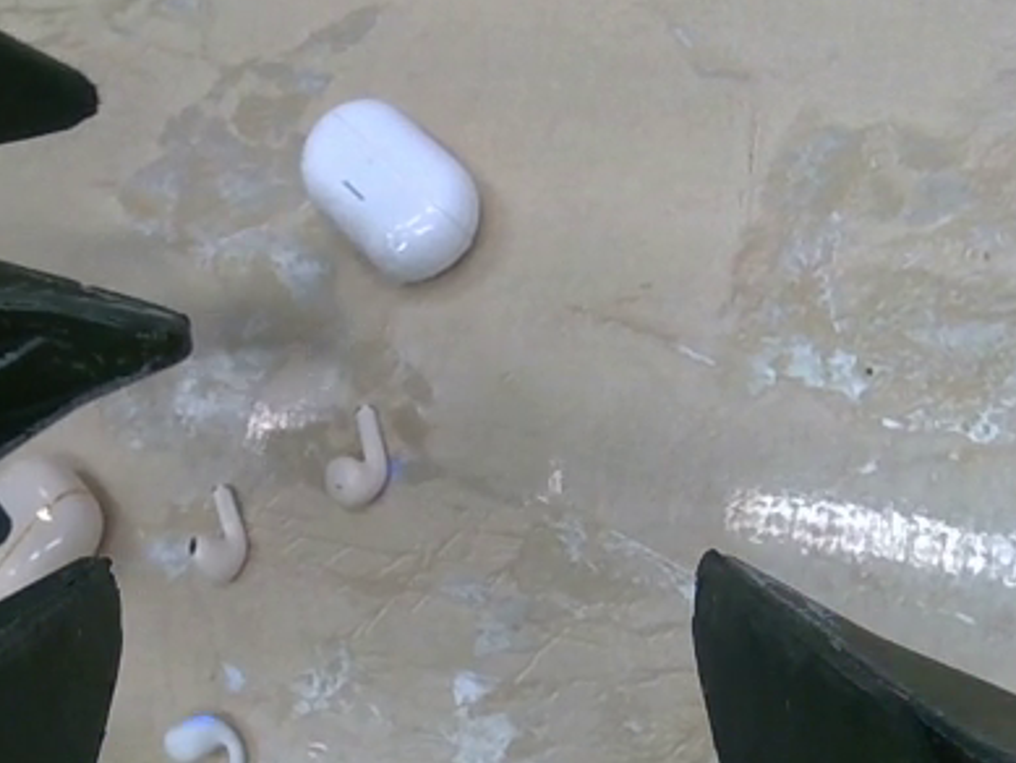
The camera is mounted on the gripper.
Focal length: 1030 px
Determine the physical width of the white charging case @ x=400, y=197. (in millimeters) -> 39 millimeters
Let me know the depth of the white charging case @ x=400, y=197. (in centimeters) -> 30.3 centimeters
